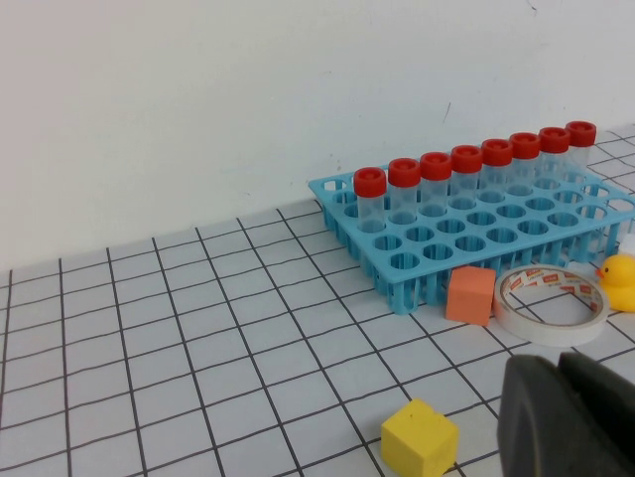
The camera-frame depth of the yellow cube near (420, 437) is 36.3 centimetres.
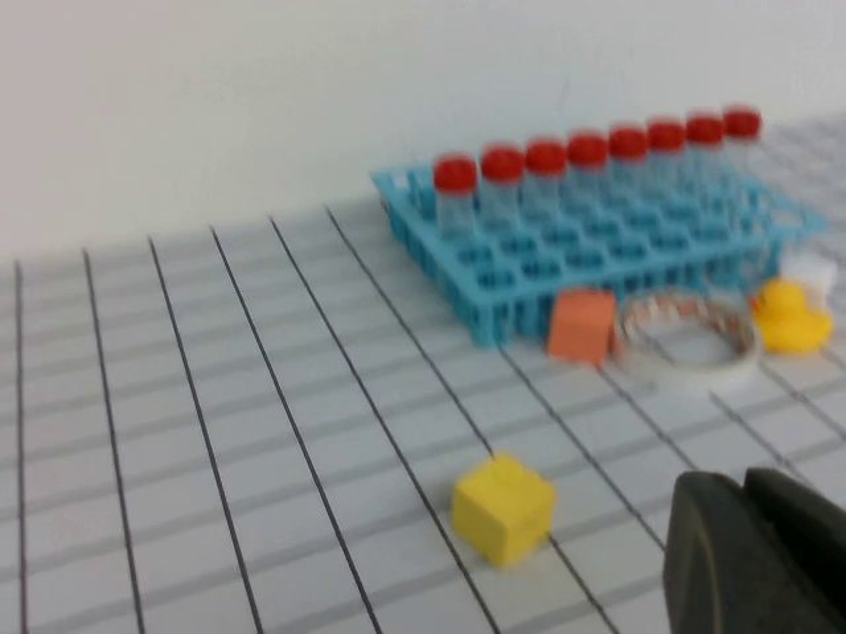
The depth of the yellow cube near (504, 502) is 35.9 centimetres.
